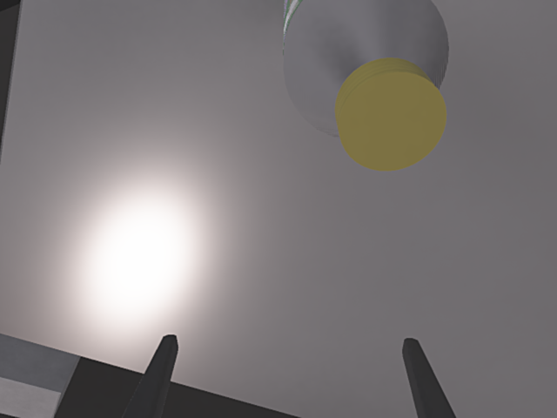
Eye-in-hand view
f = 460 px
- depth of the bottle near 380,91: 12.5 centimetres
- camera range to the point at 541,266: 38.9 centimetres
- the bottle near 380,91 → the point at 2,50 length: 133.1 centimetres
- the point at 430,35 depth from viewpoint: 15.3 centimetres
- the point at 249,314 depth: 42.7 centimetres
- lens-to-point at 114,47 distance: 29.1 centimetres
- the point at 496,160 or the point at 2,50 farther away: The point at 2,50
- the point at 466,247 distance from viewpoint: 37.9 centimetres
